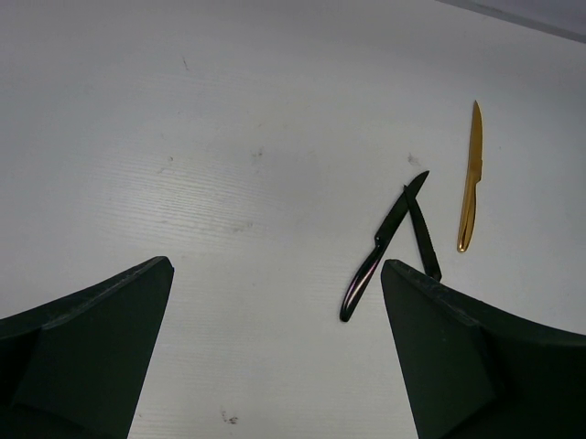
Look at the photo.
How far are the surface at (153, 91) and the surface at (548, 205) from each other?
It comes to 522 mm.

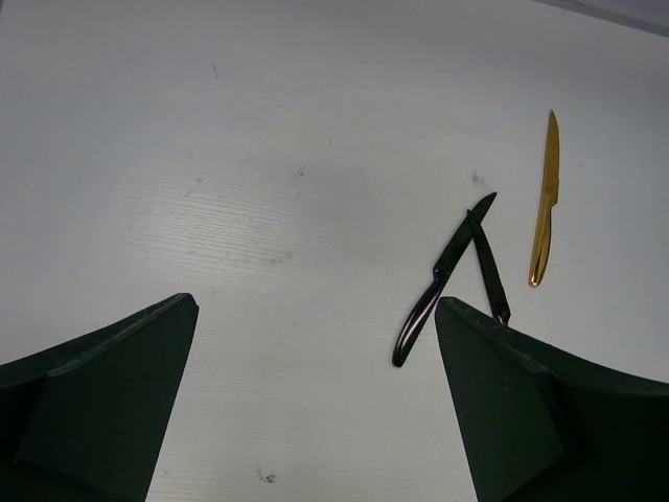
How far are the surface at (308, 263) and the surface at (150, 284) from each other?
It comes to 139 mm.

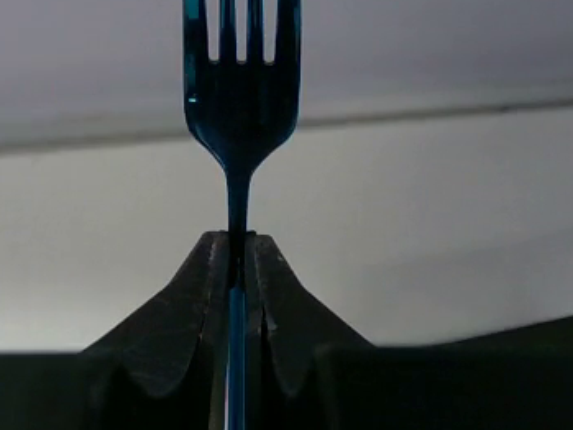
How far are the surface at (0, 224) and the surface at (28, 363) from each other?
It comes to 496 mm.

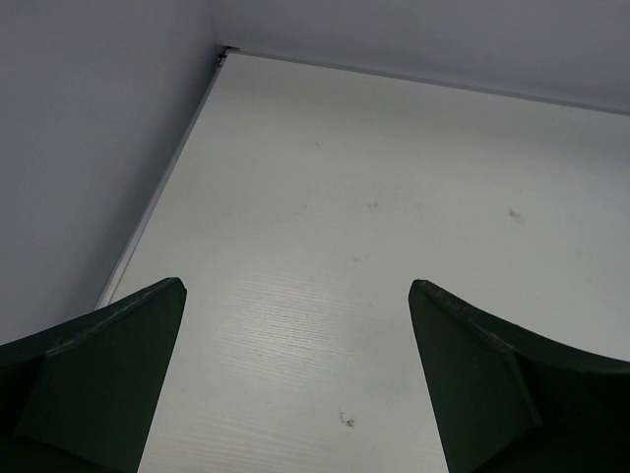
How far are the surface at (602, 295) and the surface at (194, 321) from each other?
It comes to 485 mm.

